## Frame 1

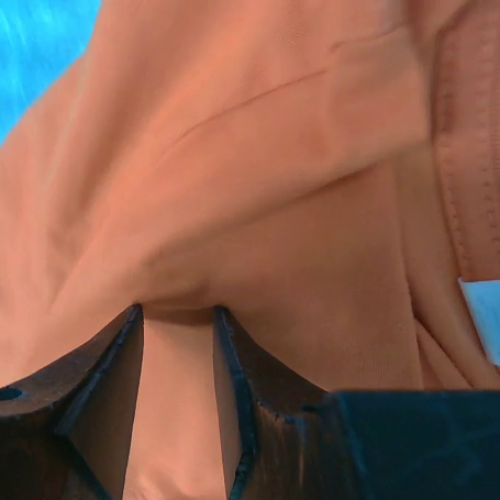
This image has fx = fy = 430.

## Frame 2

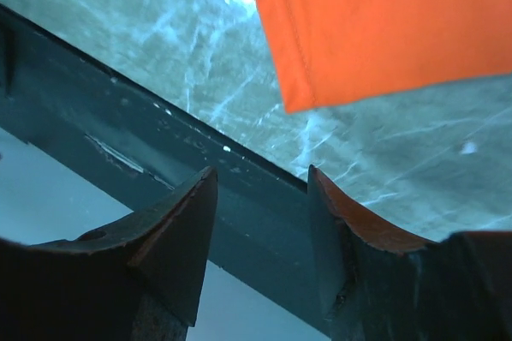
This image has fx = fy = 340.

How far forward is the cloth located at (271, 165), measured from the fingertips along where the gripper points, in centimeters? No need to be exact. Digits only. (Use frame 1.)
1
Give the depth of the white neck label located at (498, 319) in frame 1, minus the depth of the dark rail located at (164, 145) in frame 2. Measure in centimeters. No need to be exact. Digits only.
-15
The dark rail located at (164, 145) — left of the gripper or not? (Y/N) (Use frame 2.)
Y
